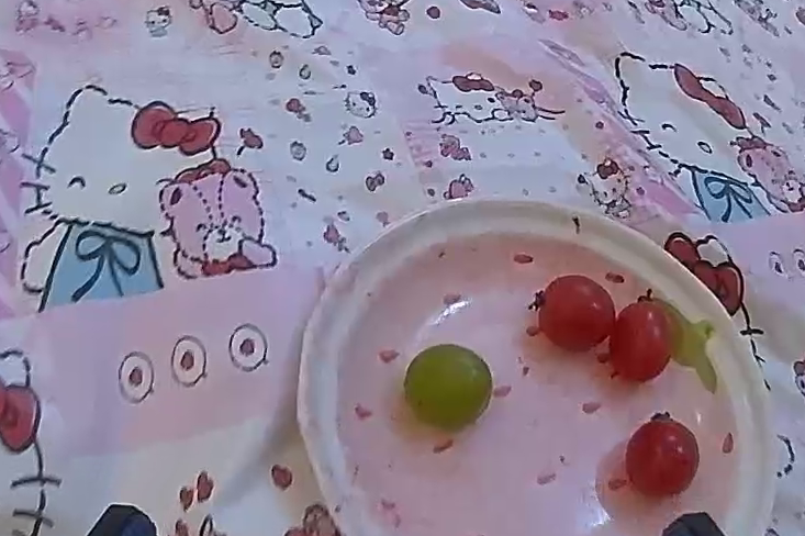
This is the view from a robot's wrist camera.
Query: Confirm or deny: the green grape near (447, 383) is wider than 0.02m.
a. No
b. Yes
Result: b. Yes
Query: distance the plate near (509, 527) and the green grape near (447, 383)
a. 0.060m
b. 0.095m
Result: a. 0.060m
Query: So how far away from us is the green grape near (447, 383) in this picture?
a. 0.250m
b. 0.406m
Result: a. 0.250m
